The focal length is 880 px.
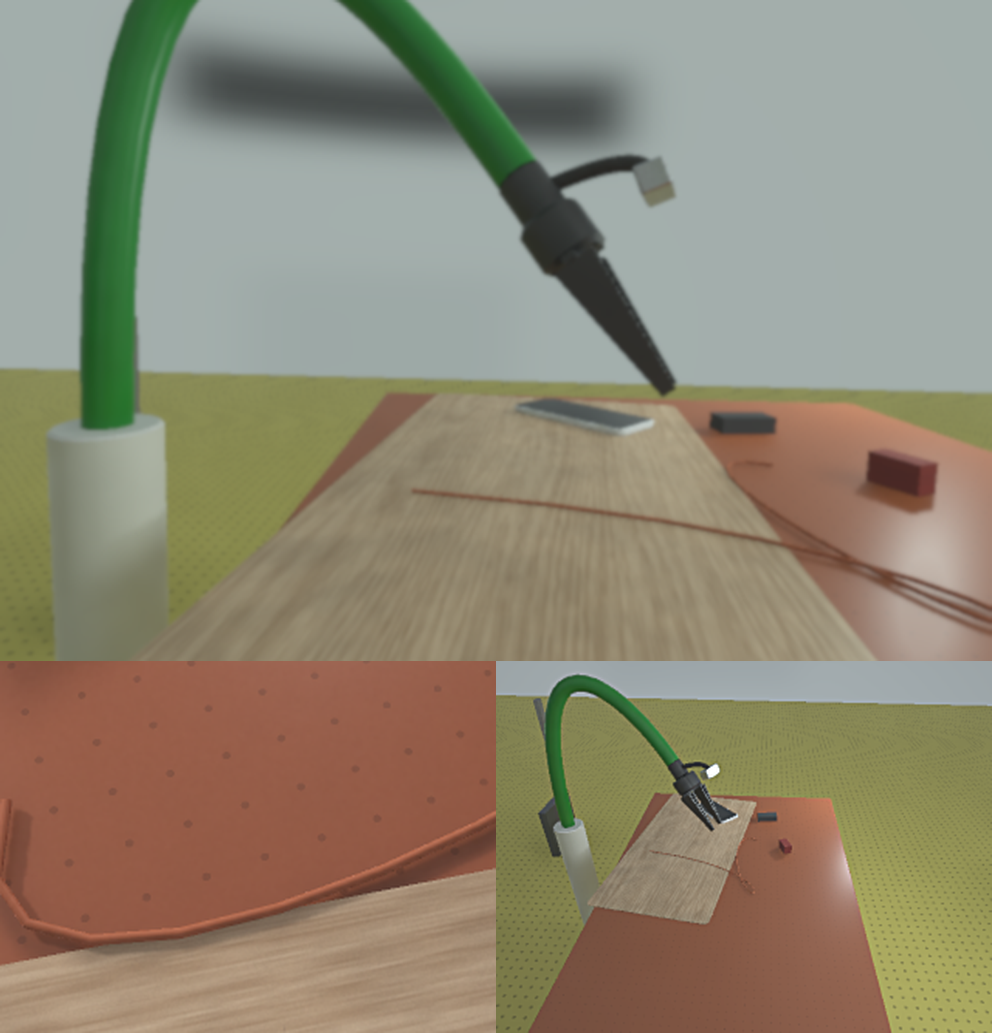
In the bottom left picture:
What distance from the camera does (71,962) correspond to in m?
0.240

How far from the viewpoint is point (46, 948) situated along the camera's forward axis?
9.57 inches

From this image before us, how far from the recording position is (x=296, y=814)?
25.3 cm

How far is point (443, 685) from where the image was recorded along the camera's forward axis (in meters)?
0.267
